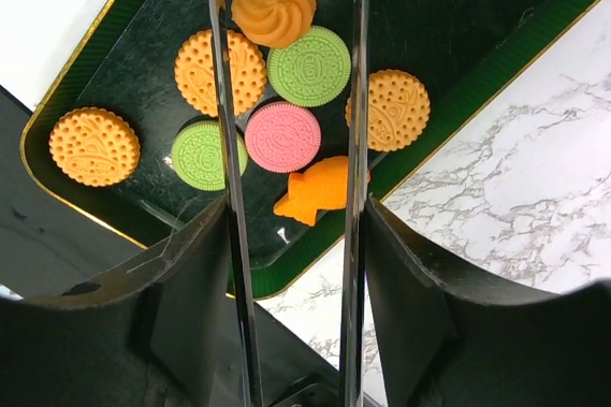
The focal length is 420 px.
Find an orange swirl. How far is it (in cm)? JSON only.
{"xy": [275, 3], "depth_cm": 20.1}
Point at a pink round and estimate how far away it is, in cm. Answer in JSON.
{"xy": [282, 135], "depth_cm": 24.3}
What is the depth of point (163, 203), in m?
0.27
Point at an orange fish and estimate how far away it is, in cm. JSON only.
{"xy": [318, 189], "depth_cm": 25.2}
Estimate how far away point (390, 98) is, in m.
0.23
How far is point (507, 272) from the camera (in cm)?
31.8
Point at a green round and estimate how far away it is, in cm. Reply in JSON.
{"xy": [310, 67], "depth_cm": 22.5}
